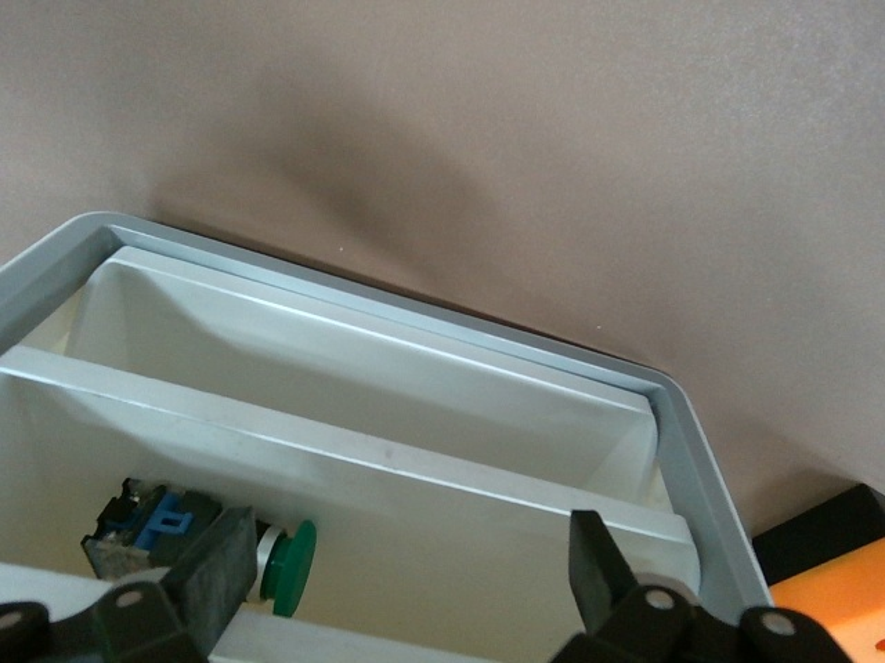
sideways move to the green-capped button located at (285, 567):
2.0 in left
